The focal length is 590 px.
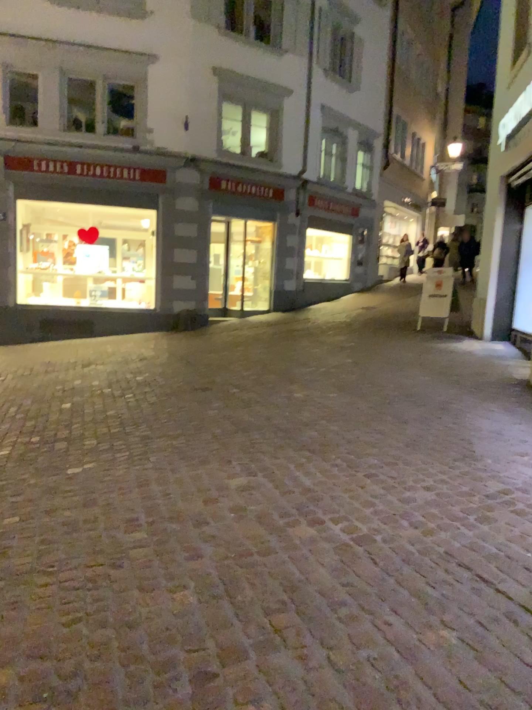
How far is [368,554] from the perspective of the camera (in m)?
2.53

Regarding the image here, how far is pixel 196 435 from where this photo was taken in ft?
14.8

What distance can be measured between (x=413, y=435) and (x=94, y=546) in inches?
93.8

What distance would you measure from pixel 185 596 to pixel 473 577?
1.14 metres

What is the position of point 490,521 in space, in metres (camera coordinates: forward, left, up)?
(2.79, -1.07, -0.83)

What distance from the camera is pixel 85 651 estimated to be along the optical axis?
6.62 ft

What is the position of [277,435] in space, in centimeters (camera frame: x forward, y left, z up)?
(439, -9, -66)

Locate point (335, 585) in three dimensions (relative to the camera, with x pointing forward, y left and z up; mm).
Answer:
(2312, -277, -936)

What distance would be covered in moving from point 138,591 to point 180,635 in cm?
39

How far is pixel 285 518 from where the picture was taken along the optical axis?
2959 millimetres

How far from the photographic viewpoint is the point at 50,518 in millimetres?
3182

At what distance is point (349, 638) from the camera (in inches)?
78.0

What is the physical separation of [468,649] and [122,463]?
8.74 feet

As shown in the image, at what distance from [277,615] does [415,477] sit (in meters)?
1.53

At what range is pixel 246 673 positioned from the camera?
1.85 meters

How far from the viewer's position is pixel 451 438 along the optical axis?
4133 mm

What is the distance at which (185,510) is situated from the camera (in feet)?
10.3
